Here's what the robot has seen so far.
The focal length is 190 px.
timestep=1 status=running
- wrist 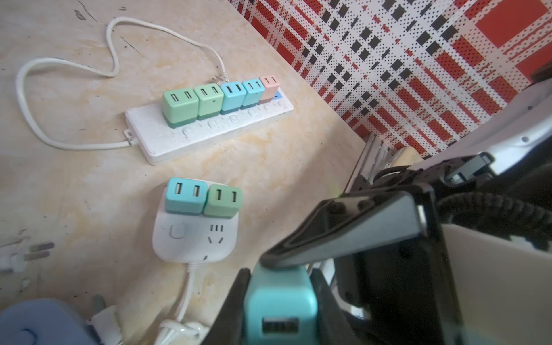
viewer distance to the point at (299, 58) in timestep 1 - 0.620 meters
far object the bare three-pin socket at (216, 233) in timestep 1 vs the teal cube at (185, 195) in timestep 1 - The bare three-pin socket
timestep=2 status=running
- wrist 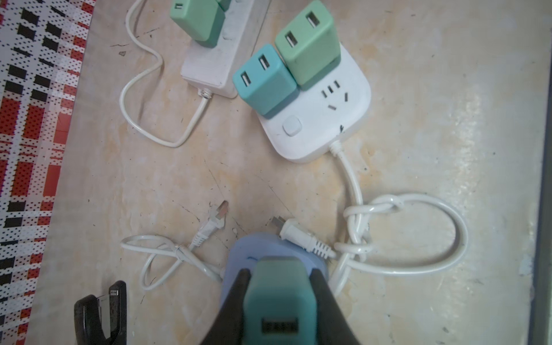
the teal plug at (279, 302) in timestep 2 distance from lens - 0.068 meters
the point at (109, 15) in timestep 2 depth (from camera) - 0.398 meters
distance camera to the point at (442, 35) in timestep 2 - 0.168 meters
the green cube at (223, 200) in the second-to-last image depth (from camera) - 0.226 meters
